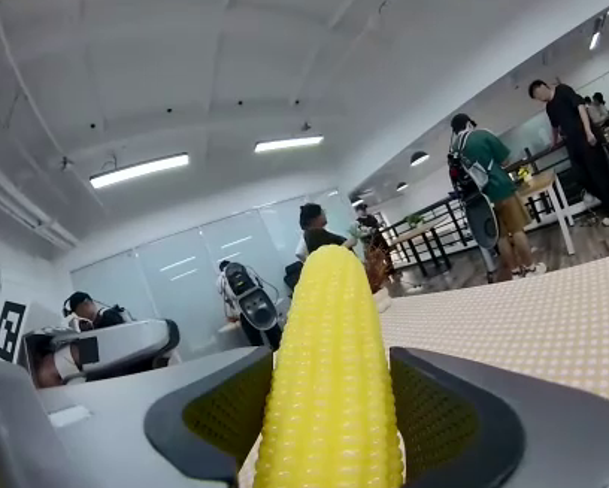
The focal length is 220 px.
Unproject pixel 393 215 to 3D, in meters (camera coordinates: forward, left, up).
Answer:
(6.811, -2.833, 0.901)

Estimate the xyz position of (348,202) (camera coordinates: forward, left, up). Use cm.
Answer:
(482.0, -95.9, 91.8)

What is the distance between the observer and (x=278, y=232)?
402.8 centimetres

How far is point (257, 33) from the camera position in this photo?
200.4 cm

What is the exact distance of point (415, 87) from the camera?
2.785m

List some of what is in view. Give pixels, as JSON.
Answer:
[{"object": "corn cob", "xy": [327, 430]}]

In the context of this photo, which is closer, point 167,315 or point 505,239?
point 505,239

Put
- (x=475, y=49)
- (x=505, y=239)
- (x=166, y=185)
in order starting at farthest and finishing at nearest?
1. (x=166, y=185)
2. (x=475, y=49)
3. (x=505, y=239)

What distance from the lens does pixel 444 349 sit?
405mm

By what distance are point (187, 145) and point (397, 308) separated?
3688 mm

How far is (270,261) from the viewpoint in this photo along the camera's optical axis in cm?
384.2

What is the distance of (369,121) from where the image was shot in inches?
146.48

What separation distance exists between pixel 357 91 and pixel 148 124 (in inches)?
137.10

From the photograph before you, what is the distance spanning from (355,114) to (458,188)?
307.7cm

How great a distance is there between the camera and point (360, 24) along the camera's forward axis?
2.224m

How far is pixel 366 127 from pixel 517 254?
3394 mm

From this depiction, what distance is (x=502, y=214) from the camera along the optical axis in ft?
4.565

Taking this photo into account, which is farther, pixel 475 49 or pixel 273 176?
pixel 273 176
